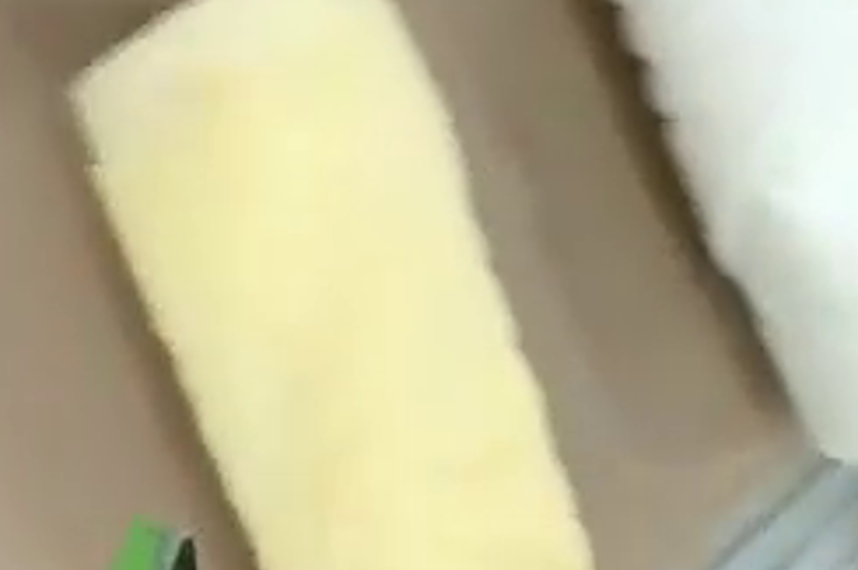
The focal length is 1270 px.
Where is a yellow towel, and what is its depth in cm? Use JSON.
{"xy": [348, 354], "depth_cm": 27.5}
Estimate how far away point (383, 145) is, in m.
0.28
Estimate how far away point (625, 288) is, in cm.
40.2
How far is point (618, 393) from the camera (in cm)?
39.8
